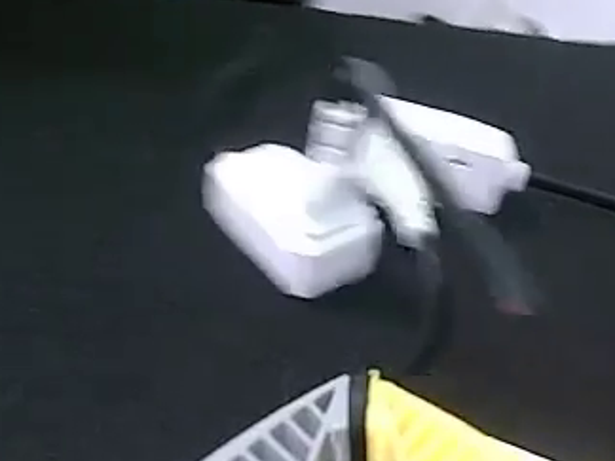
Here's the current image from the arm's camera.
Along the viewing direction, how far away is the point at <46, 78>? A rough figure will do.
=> The point at <46, 78> lies at roughly 13 inches from the camera.
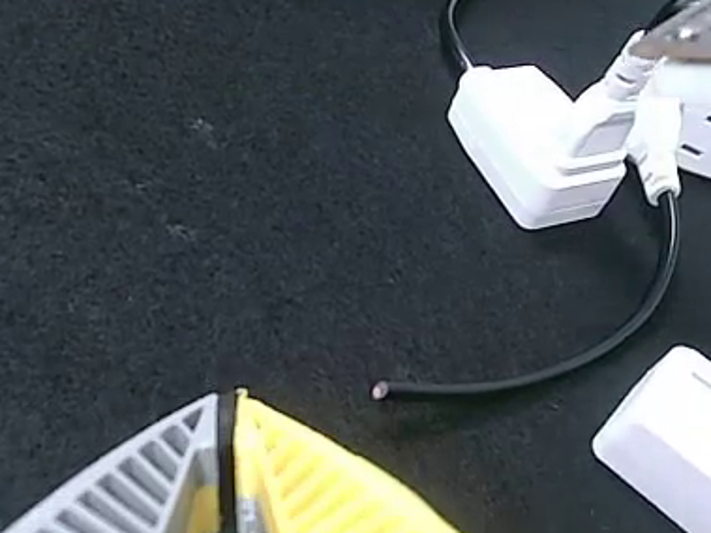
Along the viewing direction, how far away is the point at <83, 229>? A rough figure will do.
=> The point at <83, 229> lies at roughly 8 inches from the camera.
